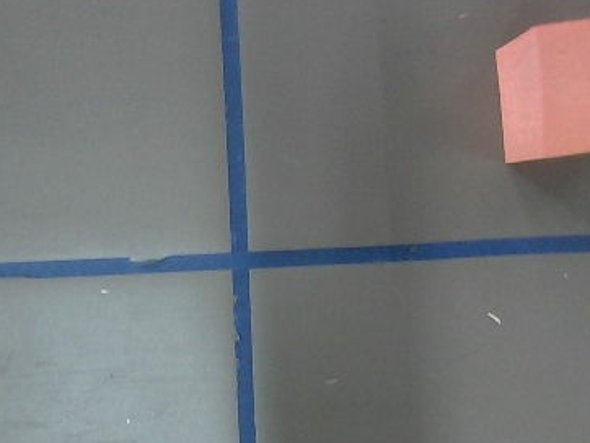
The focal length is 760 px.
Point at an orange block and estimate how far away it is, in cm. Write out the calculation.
Location: (576, 78)
Endpoints: (569, 21), (587, 152)
Span in the image = √((587 - 569)² + (152 - 21)²) = 132 px
Real span ≈ 6.3 cm
Distance = focal length × real span / span in the image = 760 × 6.3 / 132 = 36.3 cm
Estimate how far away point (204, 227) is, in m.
0.437
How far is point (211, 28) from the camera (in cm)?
42.1
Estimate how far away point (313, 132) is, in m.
0.430
